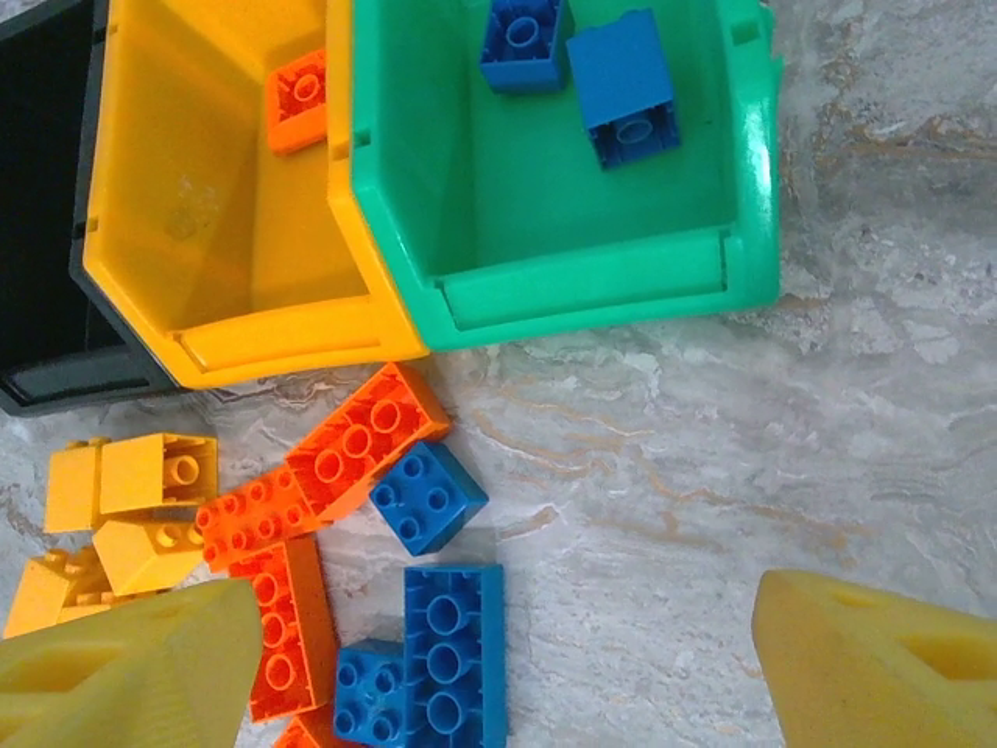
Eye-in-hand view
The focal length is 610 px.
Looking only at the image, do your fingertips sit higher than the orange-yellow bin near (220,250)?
no
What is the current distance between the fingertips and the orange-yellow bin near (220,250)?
24.9 cm
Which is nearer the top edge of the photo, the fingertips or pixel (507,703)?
the fingertips
